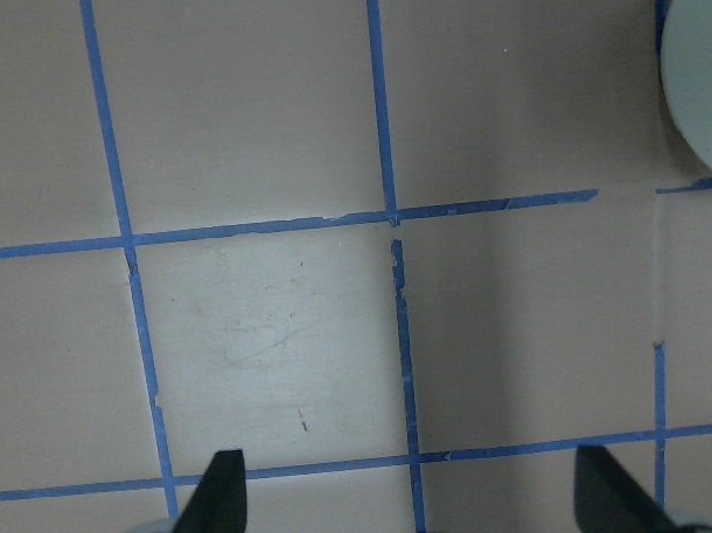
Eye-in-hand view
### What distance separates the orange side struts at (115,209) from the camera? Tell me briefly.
I don't see the orange side struts anywhere in the frame.

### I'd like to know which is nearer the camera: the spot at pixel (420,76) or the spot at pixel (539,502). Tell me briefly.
The closer one is the spot at pixel (420,76).

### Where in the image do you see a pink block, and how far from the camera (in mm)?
I can't spot any pink block.

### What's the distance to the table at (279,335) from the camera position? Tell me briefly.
Somewhere near 511 mm.

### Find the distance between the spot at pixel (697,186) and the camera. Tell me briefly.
Looks like 484 mm.

